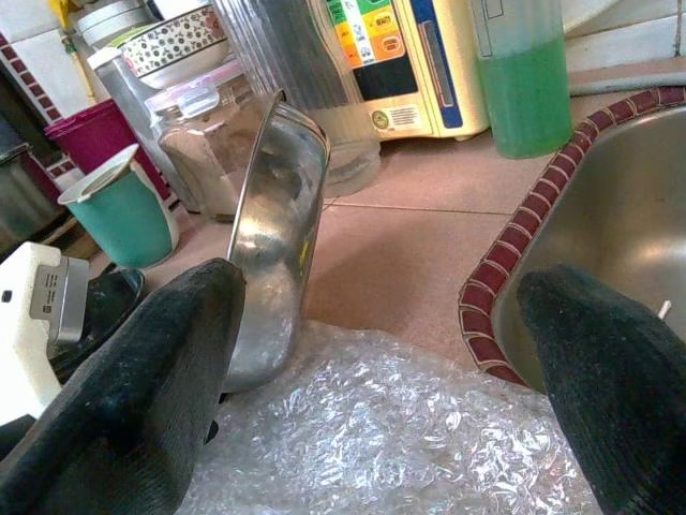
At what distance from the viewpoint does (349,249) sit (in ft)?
1.095

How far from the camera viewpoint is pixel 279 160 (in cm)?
17.2

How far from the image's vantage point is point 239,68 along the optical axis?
0.398 m

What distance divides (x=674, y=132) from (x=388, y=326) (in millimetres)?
299

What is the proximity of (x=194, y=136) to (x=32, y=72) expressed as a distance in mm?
489

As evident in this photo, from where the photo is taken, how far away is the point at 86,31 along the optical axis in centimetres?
65.2

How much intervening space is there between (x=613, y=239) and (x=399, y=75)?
0.238m

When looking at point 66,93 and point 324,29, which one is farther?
point 66,93

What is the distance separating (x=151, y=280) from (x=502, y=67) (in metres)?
0.369

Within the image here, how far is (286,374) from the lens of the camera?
0.224 meters

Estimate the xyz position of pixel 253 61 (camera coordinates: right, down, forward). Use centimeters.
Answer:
(-7.8, -17.1, 38.1)

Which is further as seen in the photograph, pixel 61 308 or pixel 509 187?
pixel 509 187

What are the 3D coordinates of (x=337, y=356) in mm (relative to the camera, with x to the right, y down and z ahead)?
(-2, 53, 220)

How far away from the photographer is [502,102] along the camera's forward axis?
1.083ft

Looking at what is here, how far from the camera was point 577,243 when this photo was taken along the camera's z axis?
13.08 inches

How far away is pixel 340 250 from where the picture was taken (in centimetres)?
33.8

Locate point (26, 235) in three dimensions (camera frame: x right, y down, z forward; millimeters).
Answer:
(-385, -22, 522)

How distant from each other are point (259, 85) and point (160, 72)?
0.090 metres

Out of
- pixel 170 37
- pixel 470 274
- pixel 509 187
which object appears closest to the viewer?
pixel 470 274

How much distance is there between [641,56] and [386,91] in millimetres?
251

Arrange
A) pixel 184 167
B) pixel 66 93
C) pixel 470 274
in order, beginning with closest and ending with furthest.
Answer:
pixel 470 274 → pixel 184 167 → pixel 66 93

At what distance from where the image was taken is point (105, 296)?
39.9 cm

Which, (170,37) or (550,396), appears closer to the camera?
(550,396)
